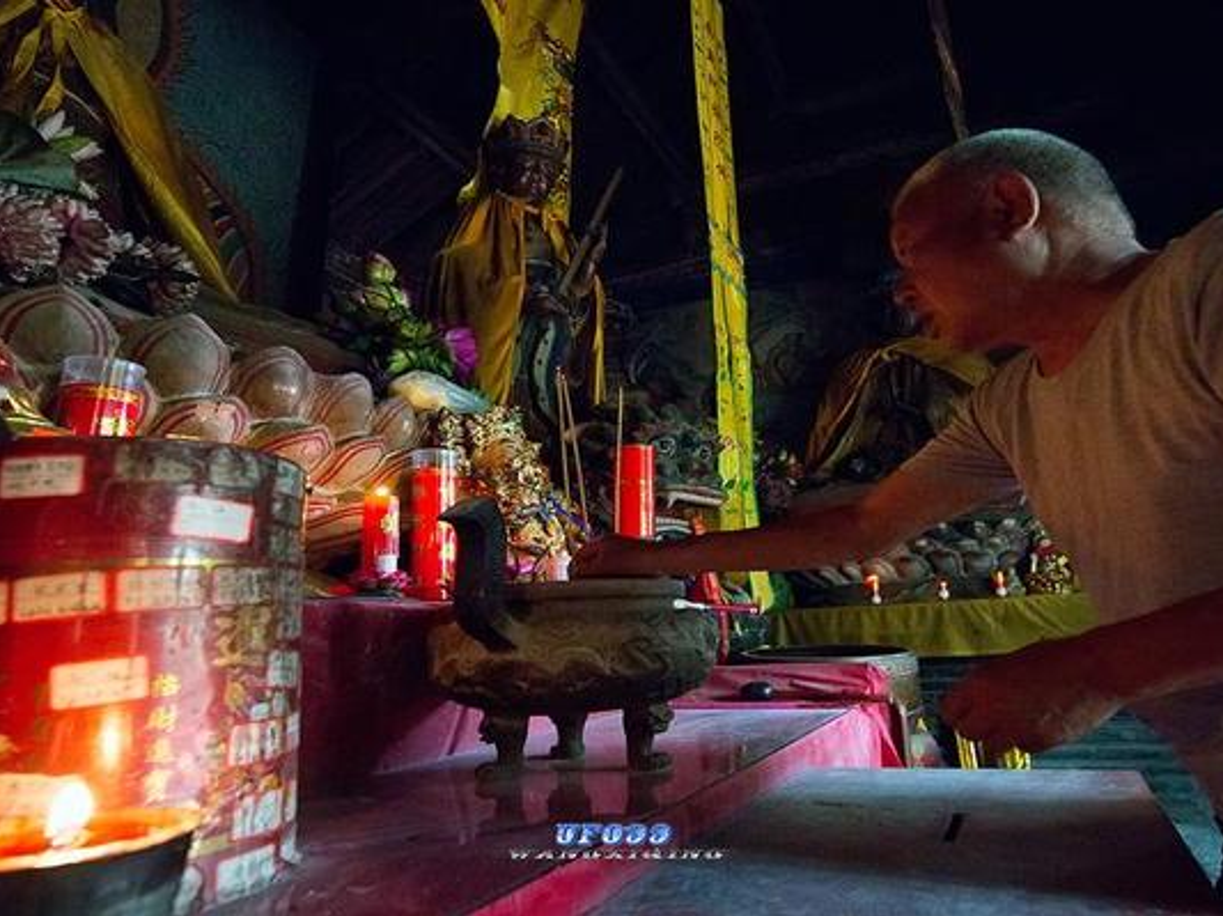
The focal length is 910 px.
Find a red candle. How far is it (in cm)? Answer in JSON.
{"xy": [427, 522], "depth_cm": 132.2}
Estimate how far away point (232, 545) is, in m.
0.638
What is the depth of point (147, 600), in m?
0.605
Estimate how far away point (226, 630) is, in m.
0.631
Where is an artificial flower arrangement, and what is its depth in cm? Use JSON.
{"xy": [391, 322], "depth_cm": 187.3}
